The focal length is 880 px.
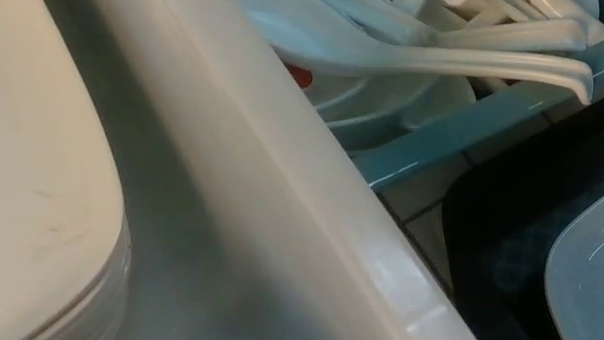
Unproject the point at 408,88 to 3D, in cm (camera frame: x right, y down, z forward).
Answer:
(4.3, -3.3, 35.8)

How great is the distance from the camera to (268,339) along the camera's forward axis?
363 millimetres

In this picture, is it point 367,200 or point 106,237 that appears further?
point 106,237

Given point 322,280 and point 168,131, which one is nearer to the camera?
point 322,280

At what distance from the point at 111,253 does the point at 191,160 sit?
0.048 m

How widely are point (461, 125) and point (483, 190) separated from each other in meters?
0.086

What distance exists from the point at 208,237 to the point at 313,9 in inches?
4.13

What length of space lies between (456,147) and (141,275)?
0.148 meters

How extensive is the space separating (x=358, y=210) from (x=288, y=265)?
0.049 m

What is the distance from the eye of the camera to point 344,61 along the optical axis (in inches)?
13.76

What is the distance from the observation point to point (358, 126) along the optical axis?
0.355 metres

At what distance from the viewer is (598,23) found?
0.371 metres

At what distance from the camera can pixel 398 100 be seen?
0.358 meters

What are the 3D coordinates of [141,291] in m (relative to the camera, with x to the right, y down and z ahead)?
(-0.066, 0.051, 0.380)

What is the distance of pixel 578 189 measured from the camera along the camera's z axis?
1.324ft

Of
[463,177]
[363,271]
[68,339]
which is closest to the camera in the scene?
[363,271]

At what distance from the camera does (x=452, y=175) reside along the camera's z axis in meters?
0.414

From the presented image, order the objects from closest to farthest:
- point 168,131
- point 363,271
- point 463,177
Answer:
point 363,271 → point 168,131 → point 463,177

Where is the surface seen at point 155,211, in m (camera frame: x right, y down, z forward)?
(-0.063, 0.018, 0.395)

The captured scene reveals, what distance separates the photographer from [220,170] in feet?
1.018

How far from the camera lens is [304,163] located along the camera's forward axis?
254 millimetres

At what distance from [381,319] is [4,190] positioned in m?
0.165

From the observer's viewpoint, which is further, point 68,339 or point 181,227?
point 181,227
